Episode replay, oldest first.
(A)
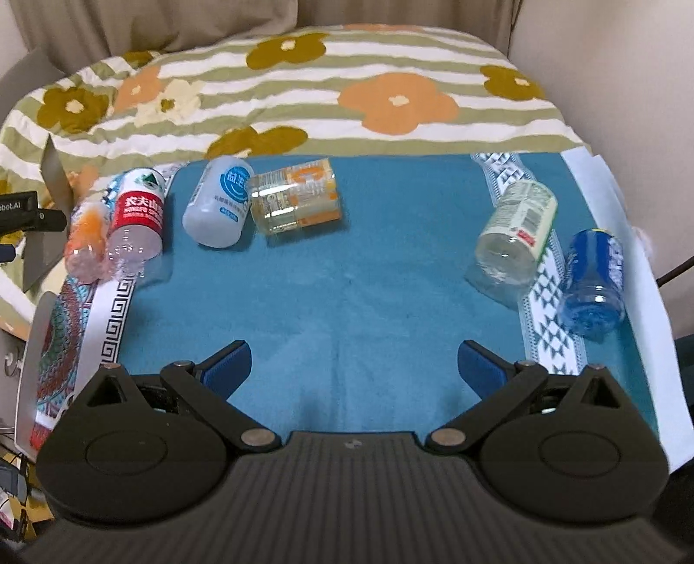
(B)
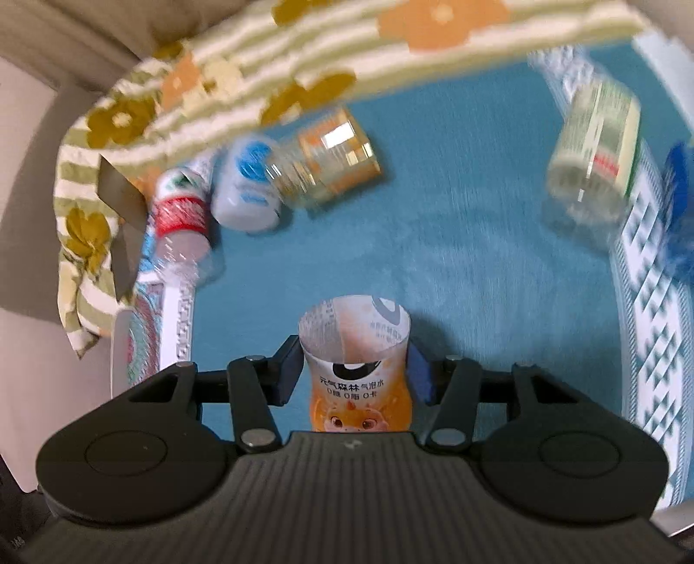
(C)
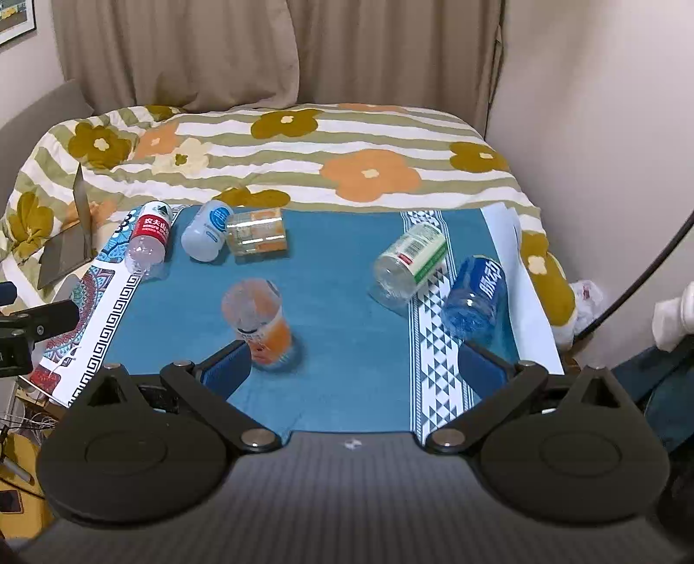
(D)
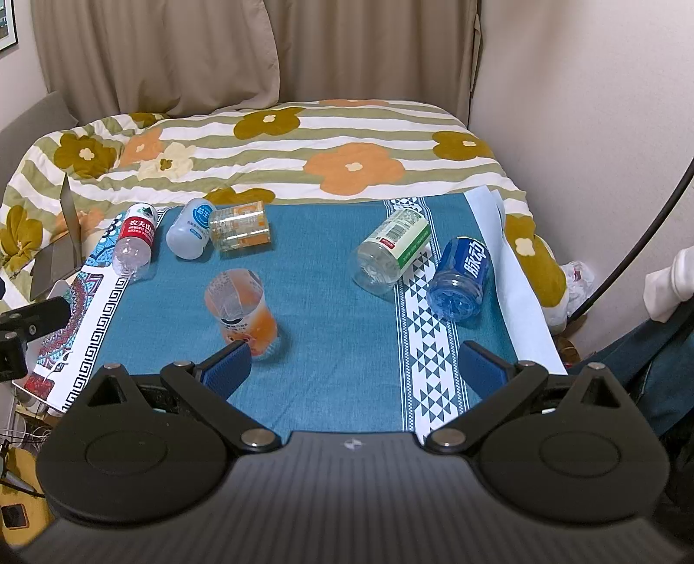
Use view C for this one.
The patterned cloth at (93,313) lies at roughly 35.5 cm from the camera.
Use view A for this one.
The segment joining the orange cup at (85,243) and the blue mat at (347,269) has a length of 27.6 cm.
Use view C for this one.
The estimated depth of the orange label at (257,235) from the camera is 40.2 cm.
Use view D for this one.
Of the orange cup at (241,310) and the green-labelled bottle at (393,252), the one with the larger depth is the green-labelled bottle.
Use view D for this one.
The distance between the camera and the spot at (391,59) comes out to 122.6 cm.
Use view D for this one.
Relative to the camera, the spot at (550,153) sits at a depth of 81.0 cm.
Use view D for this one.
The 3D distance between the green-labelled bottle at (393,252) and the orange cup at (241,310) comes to 17.3 cm.
